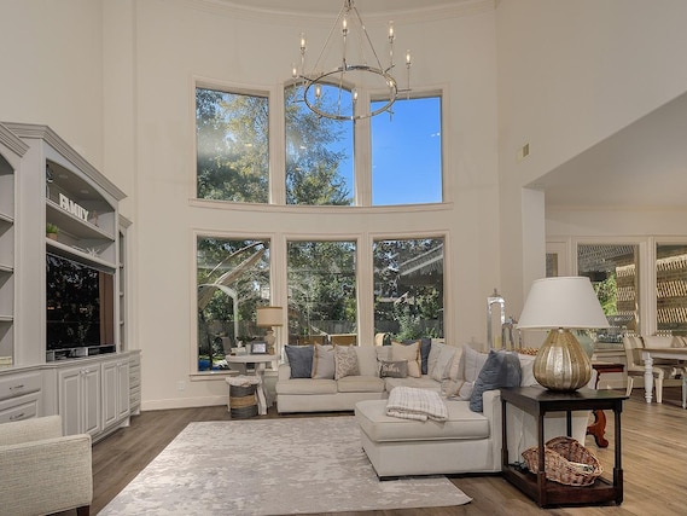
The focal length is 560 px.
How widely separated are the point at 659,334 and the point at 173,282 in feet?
24.3

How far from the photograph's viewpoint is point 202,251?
761 centimetres

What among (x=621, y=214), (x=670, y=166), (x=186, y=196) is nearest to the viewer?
(x=670, y=166)

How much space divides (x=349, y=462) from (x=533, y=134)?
444 centimetres

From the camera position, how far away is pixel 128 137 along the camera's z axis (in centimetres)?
718

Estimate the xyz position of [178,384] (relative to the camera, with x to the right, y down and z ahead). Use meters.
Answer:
(-2.16, 1.65, 7.20)

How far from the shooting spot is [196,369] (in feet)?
23.9

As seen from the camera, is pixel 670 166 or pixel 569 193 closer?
pixel 670 166

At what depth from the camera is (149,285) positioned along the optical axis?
7168 millimetres

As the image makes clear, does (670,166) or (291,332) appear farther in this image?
(291,332)

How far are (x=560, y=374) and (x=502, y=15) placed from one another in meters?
5.85

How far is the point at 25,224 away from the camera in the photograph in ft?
13.5

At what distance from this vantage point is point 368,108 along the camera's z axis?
817 cm

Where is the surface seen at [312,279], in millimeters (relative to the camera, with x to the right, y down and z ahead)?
(-456, 314, 8022)

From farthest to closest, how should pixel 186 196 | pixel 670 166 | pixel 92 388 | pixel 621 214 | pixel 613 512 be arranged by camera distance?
pixel 621 214
pixel 186 196
pixel 670 166
pixel 92 388
pixel 613 512

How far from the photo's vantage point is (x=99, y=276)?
5.57 metres

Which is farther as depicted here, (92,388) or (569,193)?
(569,193)

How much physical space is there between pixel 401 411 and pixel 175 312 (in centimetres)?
421

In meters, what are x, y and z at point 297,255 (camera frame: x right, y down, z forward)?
(-0.66, -0.03, 8.01)

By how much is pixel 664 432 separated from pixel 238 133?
6274mm

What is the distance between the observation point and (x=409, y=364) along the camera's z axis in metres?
6.86

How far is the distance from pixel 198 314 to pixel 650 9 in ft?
19.7

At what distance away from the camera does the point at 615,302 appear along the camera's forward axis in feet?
29.2
